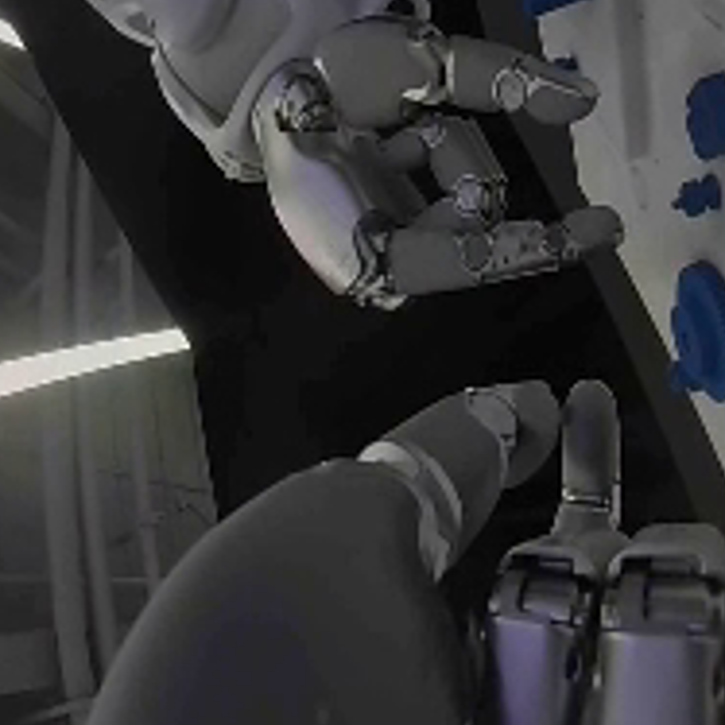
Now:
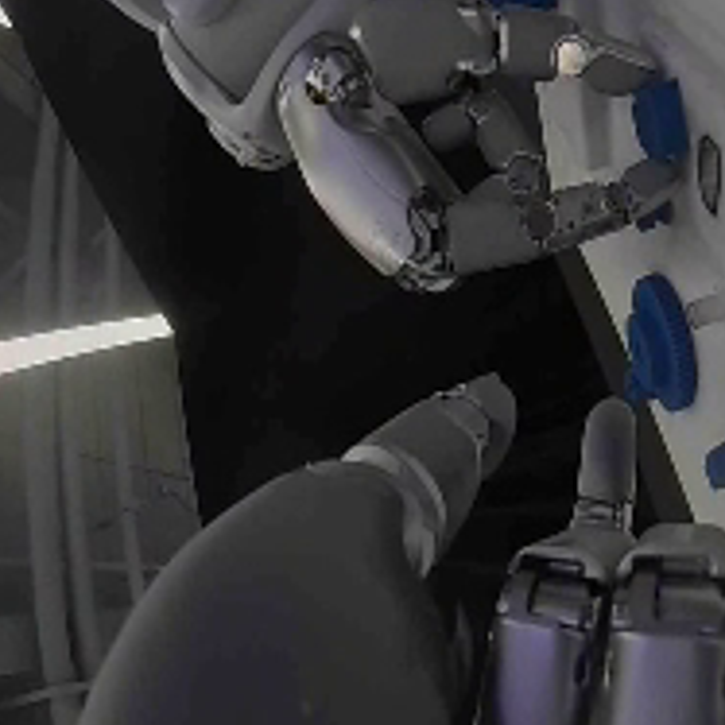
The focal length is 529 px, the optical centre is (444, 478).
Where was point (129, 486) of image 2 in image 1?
[148, 500]
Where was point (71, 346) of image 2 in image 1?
[88, 362]
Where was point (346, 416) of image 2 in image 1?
[362, 419]
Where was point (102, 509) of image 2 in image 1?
[121, 524]
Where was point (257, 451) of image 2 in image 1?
[277, 462]
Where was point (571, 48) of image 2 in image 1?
moved
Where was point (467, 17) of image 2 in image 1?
moved
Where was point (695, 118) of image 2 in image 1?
out of view
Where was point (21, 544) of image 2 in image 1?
[40, 561]
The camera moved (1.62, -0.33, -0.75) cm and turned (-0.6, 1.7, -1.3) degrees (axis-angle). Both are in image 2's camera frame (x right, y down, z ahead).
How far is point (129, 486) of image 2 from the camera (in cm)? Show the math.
Match in image 1: (148, 500)
Lens distortion: too large to triangulate
Estimated depth ≈ 317.6 cm
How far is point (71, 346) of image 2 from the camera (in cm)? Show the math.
Match in image 1: (88, 362)
Lens distortion: too large to triangulate
Estimated depth ≈ 185.1 cm
